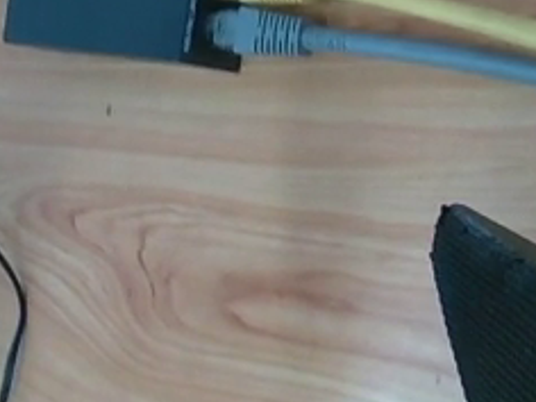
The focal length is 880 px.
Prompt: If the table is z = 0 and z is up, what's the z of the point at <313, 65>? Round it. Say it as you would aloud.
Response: zero centimetres

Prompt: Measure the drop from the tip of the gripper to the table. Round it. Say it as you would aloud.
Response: nine centimetres

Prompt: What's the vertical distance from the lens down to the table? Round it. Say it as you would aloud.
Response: twenty centimetres

